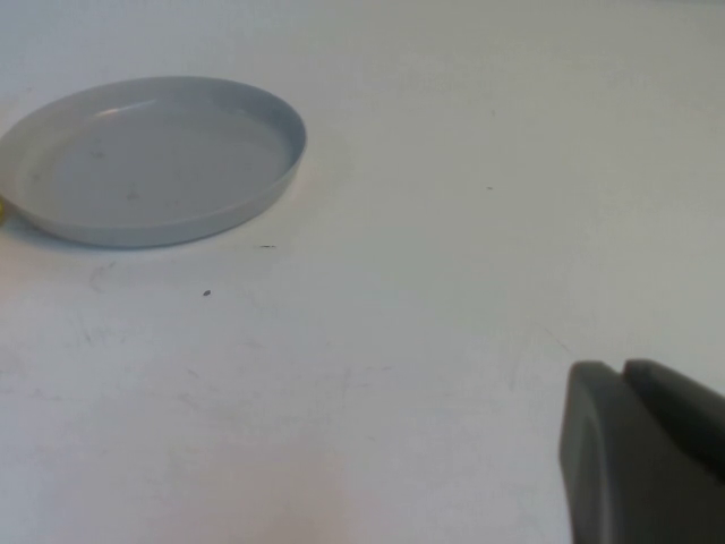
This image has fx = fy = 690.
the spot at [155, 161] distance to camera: 441mm
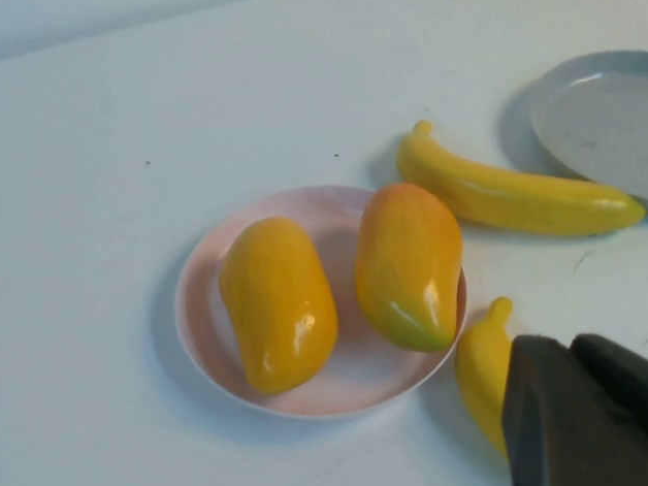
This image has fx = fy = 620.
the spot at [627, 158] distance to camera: 455mm
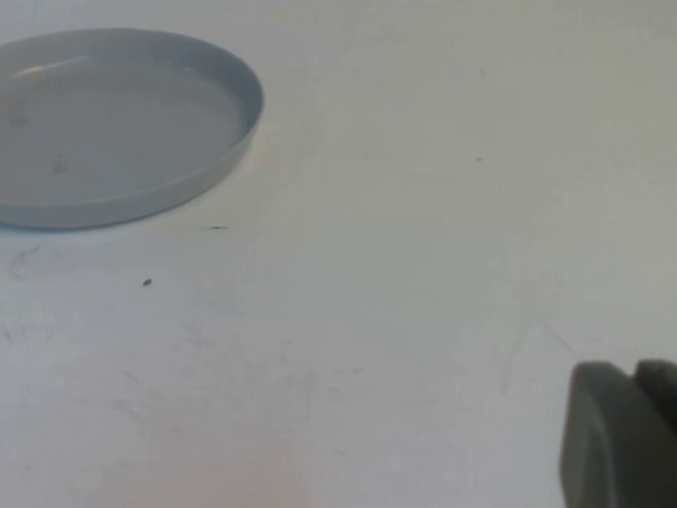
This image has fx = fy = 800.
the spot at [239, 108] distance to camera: 454mm
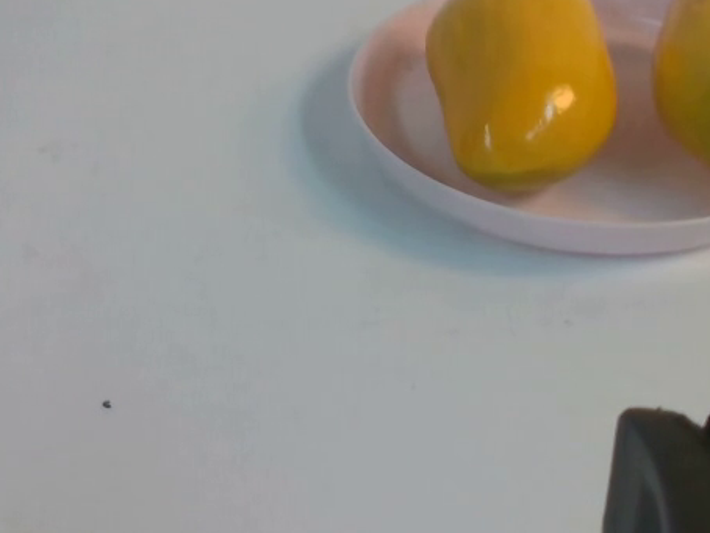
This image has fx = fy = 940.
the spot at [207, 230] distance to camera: 342mm
